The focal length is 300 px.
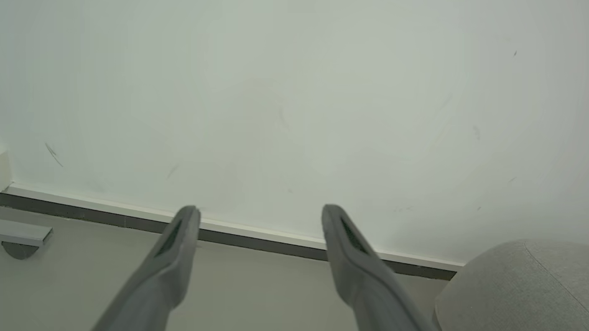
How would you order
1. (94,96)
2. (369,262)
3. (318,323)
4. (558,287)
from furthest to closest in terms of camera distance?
(318,323), (94,96), (558,287), (369,262)

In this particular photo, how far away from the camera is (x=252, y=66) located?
1.910ft

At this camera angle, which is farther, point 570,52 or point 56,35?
point 570,52

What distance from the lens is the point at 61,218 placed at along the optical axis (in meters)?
0.66

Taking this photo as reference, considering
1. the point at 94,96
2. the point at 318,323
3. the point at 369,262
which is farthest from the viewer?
the point at 318,323

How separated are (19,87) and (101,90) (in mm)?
165

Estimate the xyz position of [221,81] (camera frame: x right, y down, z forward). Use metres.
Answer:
(-0.140, -0.163, 0.586)

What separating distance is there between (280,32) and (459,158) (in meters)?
0.49

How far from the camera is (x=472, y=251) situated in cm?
88.7

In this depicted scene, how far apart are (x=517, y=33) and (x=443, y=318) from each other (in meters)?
0.56

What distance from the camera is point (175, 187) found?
26.78 inches

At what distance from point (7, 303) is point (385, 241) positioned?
852mm

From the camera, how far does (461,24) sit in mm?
598

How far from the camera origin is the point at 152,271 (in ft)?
0.24

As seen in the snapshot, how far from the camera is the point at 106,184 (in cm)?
65.2

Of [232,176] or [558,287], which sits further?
[232,176]

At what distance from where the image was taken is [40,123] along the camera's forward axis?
56.9cm

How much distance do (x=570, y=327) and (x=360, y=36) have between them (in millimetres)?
550

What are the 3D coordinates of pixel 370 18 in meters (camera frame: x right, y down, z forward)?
(0.131, -0.257, 0.573)

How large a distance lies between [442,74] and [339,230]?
640 mm

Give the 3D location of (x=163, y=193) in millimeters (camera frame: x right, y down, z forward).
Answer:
(-307, 65, 683)

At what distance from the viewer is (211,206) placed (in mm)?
716

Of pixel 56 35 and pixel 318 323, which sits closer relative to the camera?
pixel 56 35
